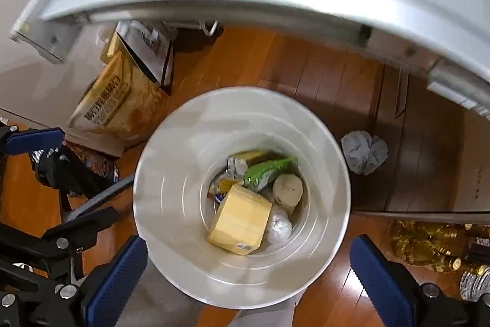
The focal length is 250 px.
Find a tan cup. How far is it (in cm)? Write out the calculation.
Pixel: (288, 190)
Edges: (279, 204), (296, 175)
Size in pixels = √((296 - 279)² + (204 - 175)²) = 34 px
Physical size ≈ 6.0 cm
Distance from the camera = focal length · physical size / size in pixels = 250 · 6.0 / 34 = 44.1 cm
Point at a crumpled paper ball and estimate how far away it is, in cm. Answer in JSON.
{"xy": [364, 151], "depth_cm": 70.6}
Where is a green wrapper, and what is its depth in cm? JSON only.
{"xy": [267, 169], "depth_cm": 43.2}
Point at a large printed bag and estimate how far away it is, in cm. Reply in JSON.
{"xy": [121, 101], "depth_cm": 67.0}
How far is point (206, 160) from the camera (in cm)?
44.5
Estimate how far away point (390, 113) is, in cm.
54.5
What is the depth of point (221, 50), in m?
0.893
